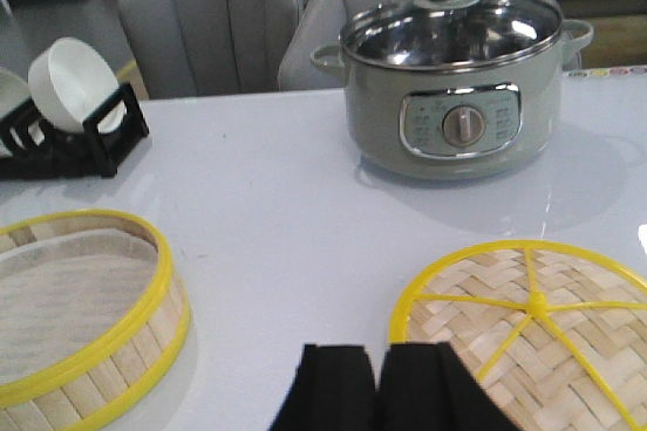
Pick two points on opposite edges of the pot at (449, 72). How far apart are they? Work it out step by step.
True size: about 25.4 cm
Edge pixels: (340, 33), (556, 123)
Apparent size = sqrt((556 - 340)^2 + (123 - 33)^2) = 234 px
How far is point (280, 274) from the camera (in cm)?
54.1
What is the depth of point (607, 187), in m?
0.60
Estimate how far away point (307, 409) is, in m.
0.09
